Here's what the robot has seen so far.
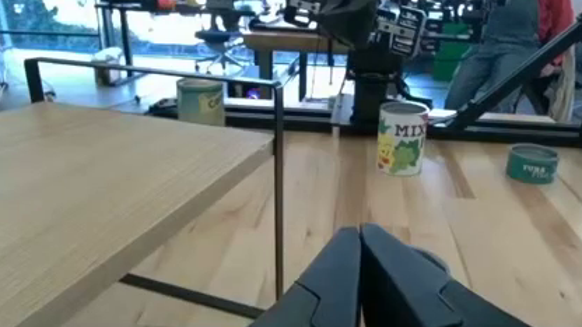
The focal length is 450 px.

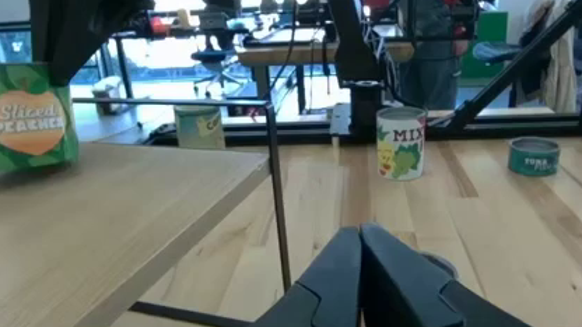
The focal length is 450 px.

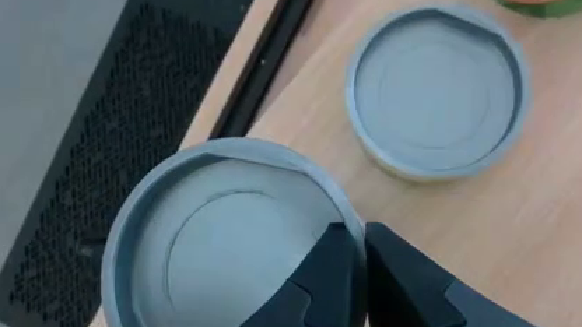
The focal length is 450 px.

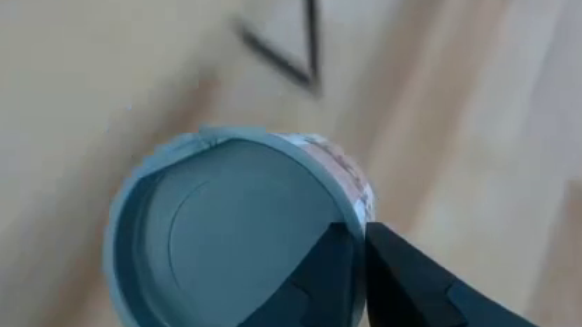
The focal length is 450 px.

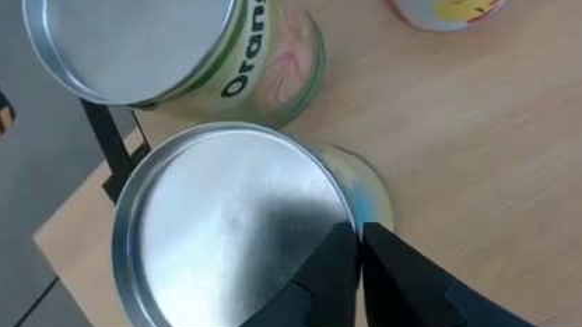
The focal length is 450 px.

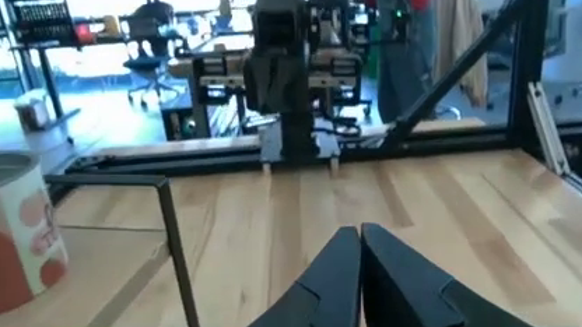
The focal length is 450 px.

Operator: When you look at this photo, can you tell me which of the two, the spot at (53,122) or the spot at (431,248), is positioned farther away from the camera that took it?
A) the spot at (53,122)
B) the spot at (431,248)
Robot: A
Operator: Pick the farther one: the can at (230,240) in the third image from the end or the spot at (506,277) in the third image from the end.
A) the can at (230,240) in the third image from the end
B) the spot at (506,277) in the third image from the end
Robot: B
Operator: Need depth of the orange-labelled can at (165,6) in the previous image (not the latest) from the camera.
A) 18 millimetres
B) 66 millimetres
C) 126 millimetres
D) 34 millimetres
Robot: C
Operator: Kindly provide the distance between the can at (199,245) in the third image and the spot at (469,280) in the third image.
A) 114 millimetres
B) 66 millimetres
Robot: A
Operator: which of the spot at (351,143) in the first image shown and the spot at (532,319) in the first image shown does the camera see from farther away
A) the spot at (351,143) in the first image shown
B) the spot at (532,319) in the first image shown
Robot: A
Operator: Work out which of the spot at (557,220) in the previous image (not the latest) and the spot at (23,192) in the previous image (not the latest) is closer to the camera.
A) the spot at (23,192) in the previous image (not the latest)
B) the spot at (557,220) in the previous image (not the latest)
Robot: B
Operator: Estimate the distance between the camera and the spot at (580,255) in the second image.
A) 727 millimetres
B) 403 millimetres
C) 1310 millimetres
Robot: B
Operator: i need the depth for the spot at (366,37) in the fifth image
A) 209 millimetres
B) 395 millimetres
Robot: A
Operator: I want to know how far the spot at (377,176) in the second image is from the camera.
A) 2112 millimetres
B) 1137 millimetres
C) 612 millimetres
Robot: C
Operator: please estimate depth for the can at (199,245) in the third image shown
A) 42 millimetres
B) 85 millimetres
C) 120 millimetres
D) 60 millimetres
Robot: C
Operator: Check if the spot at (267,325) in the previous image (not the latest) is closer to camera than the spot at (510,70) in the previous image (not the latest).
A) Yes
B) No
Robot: A
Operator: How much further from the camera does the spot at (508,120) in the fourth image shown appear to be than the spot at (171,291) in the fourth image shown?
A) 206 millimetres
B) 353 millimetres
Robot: A
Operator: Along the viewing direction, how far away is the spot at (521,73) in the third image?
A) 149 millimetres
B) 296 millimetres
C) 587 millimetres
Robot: A
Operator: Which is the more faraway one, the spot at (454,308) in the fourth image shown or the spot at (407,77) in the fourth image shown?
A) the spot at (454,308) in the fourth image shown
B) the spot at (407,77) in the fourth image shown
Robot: B
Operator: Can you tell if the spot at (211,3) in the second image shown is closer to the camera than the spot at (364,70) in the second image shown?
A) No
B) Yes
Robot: B
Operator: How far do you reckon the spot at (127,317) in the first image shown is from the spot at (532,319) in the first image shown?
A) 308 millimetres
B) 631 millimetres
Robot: A
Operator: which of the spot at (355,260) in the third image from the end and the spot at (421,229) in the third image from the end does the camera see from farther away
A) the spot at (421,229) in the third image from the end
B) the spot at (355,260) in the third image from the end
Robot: A
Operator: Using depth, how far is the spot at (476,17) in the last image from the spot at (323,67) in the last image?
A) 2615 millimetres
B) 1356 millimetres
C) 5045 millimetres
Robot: A
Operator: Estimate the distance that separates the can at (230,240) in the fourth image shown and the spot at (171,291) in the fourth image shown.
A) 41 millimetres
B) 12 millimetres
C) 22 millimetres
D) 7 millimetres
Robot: C
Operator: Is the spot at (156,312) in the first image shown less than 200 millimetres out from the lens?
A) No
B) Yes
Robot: A
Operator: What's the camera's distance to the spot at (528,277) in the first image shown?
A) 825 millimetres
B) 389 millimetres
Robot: B
